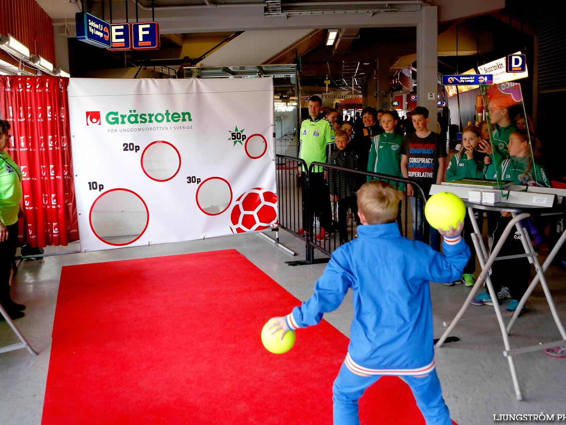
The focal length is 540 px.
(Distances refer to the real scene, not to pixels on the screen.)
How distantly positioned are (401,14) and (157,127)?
7197mm

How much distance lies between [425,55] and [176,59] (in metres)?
8.75

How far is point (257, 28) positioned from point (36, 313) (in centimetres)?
792

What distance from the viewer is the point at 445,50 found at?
19.4m

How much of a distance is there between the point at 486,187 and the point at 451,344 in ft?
4.05

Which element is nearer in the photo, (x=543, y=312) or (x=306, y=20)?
(x=543, y=312)

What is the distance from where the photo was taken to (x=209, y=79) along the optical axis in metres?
5.91

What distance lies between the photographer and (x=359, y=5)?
35.6 ft

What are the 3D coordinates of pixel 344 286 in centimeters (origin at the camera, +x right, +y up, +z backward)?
(24, -28, -209)

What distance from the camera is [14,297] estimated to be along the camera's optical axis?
16.6 feet

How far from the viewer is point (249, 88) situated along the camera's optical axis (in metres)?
6.09

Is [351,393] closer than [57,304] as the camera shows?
Yes

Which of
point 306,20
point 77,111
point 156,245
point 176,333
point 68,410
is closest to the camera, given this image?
point 68,410

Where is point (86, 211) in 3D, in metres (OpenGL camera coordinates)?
(-2.06, 0.01, -5.70)

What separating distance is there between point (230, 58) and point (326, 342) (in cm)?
1132

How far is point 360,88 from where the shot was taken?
113 feet

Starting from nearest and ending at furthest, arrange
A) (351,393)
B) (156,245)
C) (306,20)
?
(351,393) < (156,245) < (306,20)

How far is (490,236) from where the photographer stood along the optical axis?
4.75 meters

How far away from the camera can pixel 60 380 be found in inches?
134

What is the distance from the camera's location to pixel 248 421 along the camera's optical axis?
9.34ft

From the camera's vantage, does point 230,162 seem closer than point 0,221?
No

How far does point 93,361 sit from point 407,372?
240 centimetres

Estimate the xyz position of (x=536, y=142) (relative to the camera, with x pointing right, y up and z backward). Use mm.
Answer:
(2547, 702, -5487)
